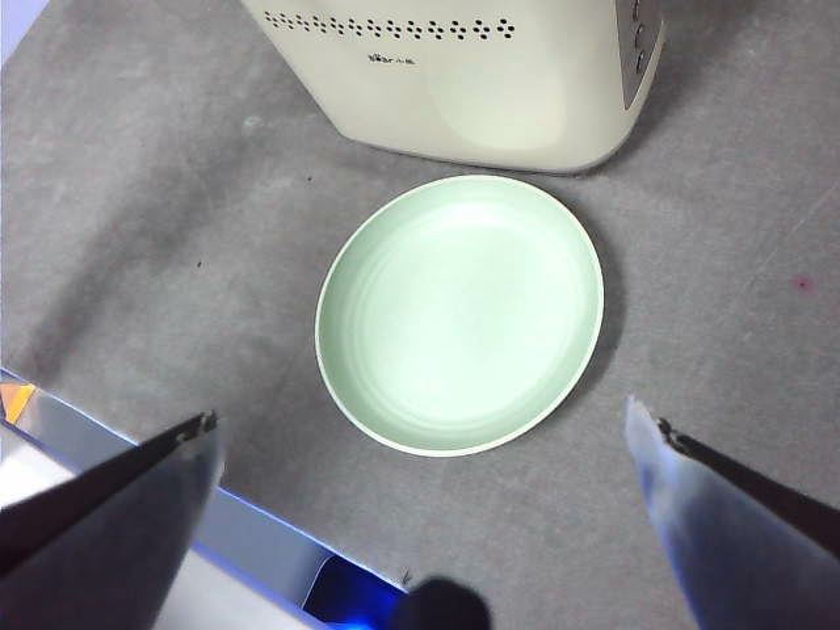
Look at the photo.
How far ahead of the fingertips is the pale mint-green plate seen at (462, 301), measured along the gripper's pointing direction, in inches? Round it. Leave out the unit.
11
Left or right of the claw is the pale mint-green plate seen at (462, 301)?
right
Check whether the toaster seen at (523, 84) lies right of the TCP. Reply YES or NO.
YES.
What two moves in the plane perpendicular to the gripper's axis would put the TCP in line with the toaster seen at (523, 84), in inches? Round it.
2 to the right; 3 up
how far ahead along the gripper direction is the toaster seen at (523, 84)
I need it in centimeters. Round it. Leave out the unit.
24
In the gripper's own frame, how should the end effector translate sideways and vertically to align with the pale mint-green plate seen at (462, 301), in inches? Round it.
1 to the right; 3 down
